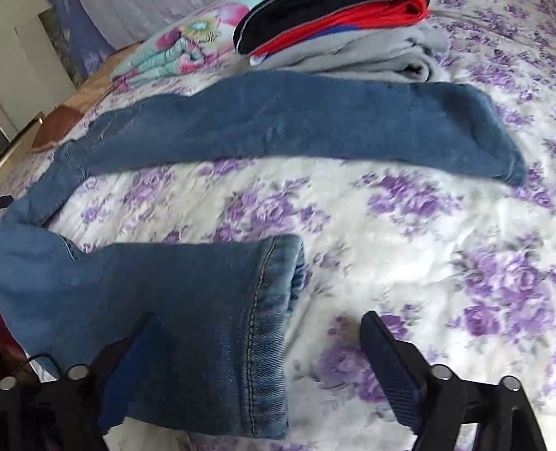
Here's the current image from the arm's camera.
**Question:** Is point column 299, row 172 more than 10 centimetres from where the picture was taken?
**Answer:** Yes

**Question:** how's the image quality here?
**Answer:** it's well lit but a bit soft, with fine details looking smudged.

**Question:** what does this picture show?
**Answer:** a robot gripper is over a white bedspread with purple flowers, with a pair of blue denim pants spread out on it and a stack of folded clothes behind.

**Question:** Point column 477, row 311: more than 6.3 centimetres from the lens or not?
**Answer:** Yes

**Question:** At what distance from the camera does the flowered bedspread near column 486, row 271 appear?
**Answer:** I'd estimate 12.0 centimetres.

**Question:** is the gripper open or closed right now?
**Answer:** it's open

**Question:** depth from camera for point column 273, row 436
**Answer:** About 9.5 centimetres from the camera.

